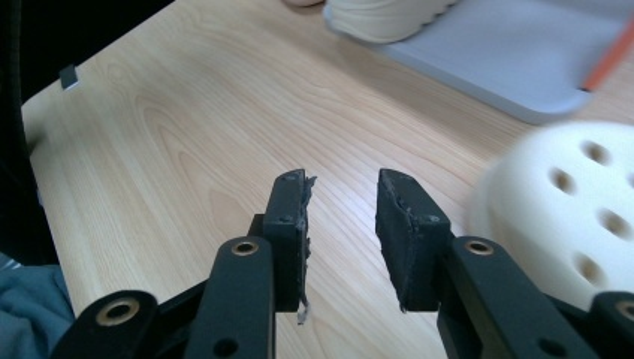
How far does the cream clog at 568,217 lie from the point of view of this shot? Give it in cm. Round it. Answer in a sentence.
The cream clog at 568,217 is at a depth of 12 centimetres.
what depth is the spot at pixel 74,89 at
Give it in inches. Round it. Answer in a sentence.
Relative to the camera, the spot at pixel 74,89 sits at a depth of 15 inches.
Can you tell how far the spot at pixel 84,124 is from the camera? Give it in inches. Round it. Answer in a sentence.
In this image, the depth of the spot at pixel 84,124 is roughly 14 inches.
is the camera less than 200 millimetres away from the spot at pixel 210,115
Nope.
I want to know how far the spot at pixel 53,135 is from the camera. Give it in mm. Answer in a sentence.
From the lens, the spot at pixel 53,135 is about 354 millimetres away.
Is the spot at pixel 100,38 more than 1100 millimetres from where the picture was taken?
Nope.
